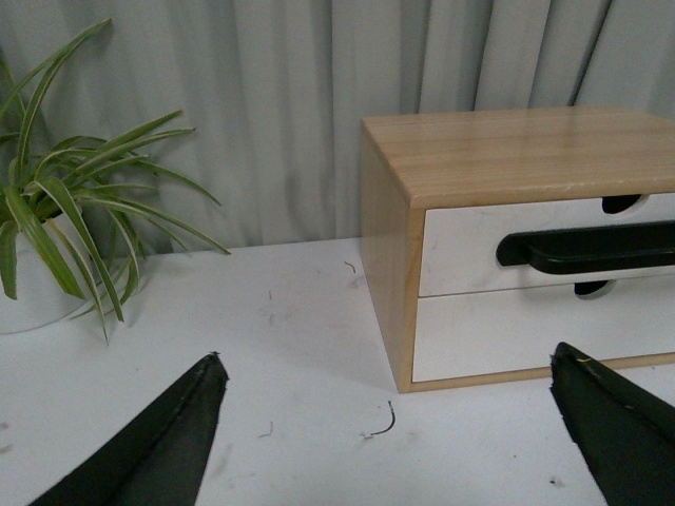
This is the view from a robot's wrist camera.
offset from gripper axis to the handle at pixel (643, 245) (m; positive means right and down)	+0.22, +0.08
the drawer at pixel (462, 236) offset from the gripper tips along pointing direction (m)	0.21
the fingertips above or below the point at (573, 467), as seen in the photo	above
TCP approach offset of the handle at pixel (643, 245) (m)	0.20
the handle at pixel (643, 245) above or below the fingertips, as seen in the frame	above
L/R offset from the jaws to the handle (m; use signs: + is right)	+0.22
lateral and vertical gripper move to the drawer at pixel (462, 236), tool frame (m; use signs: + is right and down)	+0.09, +0.08
